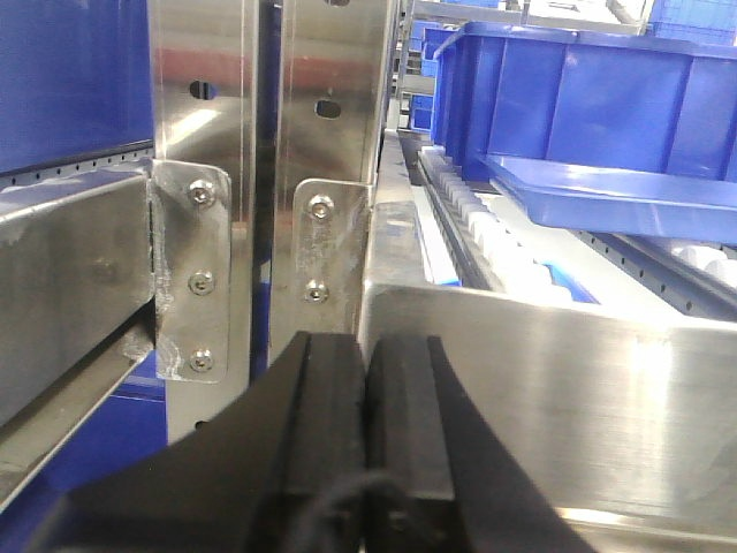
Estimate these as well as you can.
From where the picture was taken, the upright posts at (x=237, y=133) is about 25.2 centimetres away.
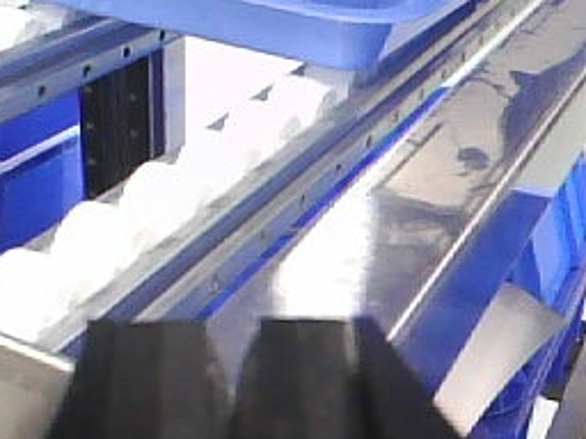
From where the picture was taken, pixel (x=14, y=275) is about 29.2 centimetres away.
